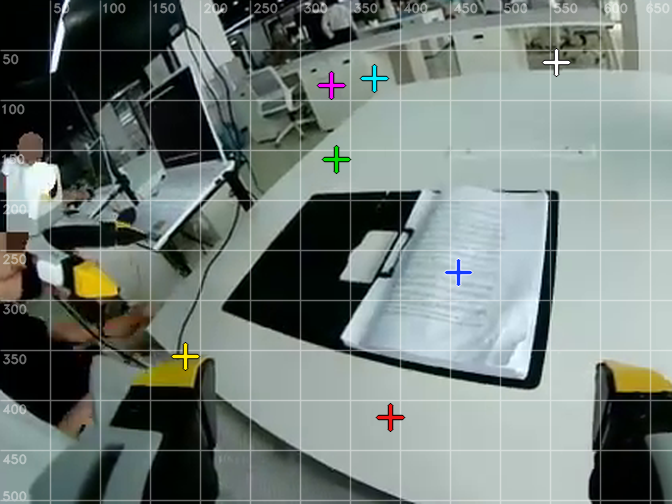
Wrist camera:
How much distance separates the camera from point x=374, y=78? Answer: 2.55 meters
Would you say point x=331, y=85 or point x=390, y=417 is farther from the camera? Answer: Point x=331, y=85
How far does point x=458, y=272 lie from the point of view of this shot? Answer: 0.39 meters
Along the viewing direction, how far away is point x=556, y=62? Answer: 2.77 meters
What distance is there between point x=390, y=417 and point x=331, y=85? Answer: 2.90 meters
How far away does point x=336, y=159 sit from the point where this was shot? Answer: 0.82 meters
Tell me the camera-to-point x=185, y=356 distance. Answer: 0.50 meters
